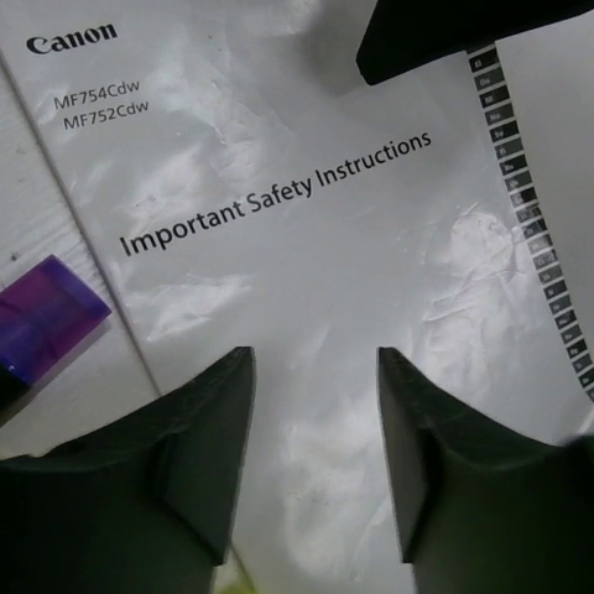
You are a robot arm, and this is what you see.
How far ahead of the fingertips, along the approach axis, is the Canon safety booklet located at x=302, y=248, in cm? About 6.3 centimeters.
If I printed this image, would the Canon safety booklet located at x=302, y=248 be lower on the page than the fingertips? No.
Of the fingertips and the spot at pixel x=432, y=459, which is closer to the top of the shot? The fingertips.
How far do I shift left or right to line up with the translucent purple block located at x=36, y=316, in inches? Left: 3.2 inches.
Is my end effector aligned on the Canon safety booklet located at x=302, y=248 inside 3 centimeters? Yes.
